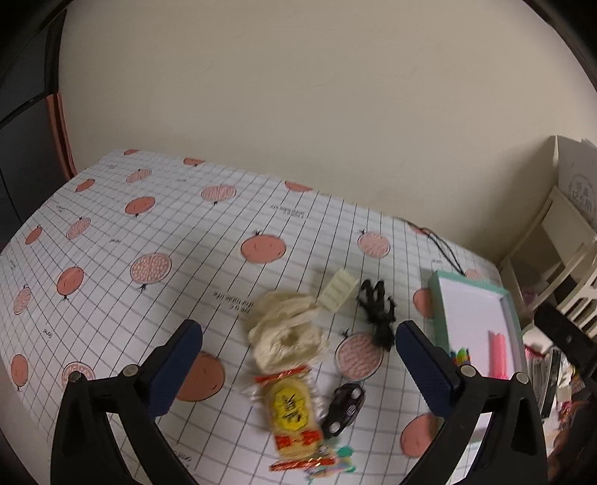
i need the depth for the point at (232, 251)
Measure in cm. 34.6 cm
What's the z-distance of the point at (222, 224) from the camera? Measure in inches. 15.0 in
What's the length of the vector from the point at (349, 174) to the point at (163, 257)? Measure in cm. 43.8 cm
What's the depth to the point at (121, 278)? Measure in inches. 10.8 in
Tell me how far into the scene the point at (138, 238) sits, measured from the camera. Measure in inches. 13.0 in
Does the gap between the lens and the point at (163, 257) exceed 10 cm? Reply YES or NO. YES
